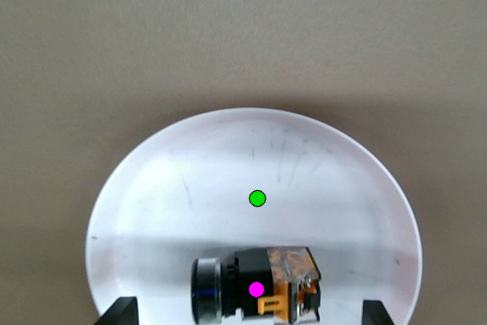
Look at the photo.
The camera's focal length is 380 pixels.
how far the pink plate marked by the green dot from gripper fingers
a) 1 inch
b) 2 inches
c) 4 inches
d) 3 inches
d

